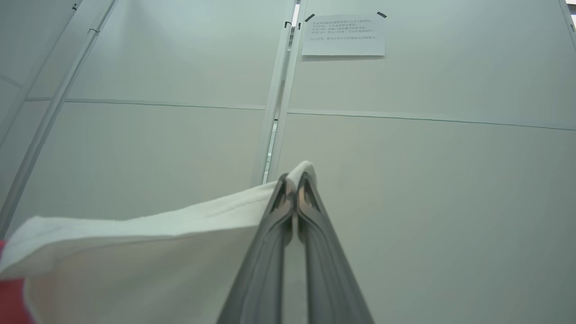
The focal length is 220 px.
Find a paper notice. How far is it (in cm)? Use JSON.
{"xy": [344, 35], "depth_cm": 91.9}
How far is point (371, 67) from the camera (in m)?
0.848
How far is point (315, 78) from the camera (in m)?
0.874
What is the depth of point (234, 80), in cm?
93.1
